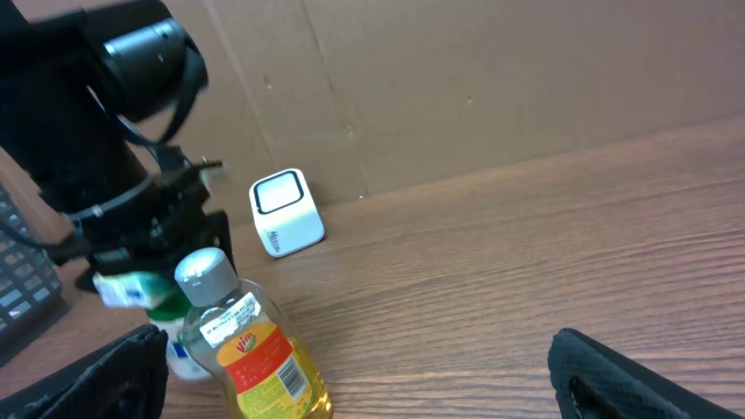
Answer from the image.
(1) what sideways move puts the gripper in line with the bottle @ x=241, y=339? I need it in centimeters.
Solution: left: 7.7
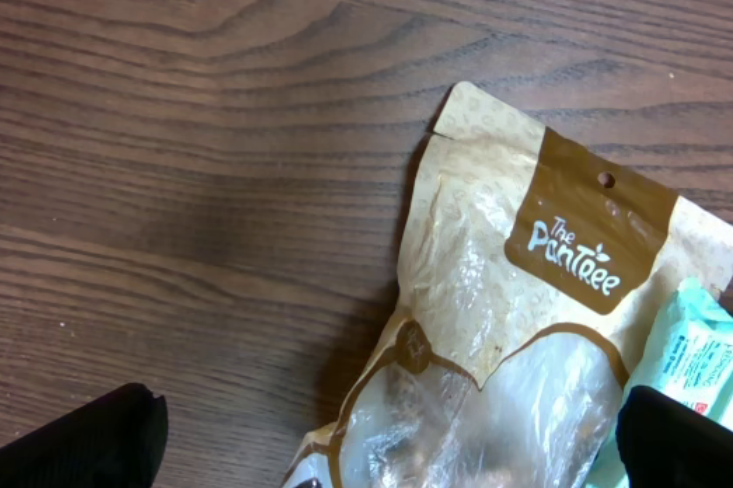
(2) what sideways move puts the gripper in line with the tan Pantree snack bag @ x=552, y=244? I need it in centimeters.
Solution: right: 7.1
